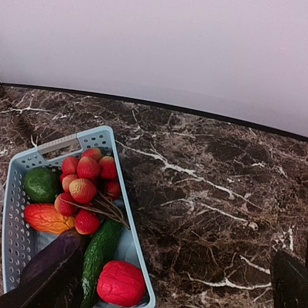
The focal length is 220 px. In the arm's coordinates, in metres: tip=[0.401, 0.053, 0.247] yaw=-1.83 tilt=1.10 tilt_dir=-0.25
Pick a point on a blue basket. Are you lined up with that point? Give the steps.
Blue basket: at (16, 193)
Where the gripper would land, going straight down: (181, 287)
Error right in the image ≈ -0.288 m
Error up in the image ≈ 0.117 m
Image right, in the arm's axes = (cos(yaw), sin(yaw)) = (cos(-1.83), sin(-1.83)) = (-0.256, -0.967)
Image up, in the arm's axes = (-sin(yaw), cos(yaw)) = (0.967, -0.256)
Move = error right × image right + error up × image up = -0.288 × (-0.256, -0.967) + 0.117 × (0.967, -0.256) = (0.187, 0.249) m
Goal = tip + move = (0.401, 0.053) + (0.187, 0.249) = (0.588, 0.302) m
Length of the move = √(0.187² + 0.249²) = 0.311 m
Lined up (within 0.02 m)? 0.311 ≥ 0.02, so no
